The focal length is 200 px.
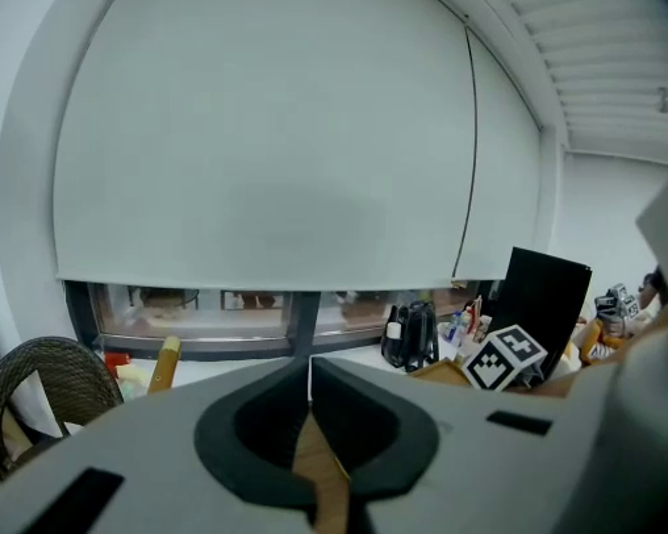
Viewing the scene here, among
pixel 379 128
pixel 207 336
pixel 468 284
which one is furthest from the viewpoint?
pixel 468 284

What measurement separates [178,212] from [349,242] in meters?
0.553

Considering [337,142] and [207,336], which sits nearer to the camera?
[337,142]

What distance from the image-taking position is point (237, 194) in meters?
0.499

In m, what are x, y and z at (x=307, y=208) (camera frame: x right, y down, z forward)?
(-0.082, -0.185, 0.603)

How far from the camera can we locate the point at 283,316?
98.1cm

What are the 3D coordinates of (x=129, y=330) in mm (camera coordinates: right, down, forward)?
(-903, 303, 598)

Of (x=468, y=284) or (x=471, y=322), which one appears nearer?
(x=471, y=322)

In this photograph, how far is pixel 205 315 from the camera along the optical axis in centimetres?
90.4

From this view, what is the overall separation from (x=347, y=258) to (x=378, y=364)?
566 mm

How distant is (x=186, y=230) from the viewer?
461mm

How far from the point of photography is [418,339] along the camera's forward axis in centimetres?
87.6

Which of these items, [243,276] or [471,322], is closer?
[243,276]

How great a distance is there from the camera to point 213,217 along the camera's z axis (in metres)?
0.487

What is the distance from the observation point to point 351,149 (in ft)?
2.013

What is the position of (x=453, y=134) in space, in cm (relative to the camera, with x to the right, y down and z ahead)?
(60.9, -64.3, 81.6)

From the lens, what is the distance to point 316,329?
1.026 metres

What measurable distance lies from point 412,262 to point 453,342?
2.327ft

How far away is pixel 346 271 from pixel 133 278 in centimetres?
70.9

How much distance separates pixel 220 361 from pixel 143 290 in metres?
0.661

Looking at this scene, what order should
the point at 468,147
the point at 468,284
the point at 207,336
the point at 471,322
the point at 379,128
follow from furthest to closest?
1. the point at 468,284
2. the point at 471,322
3. the point at 468,147
4. the point at 207,336
5. the point at 379,128

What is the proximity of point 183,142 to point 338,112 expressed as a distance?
490 mm

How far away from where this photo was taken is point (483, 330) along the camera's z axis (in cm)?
118.3
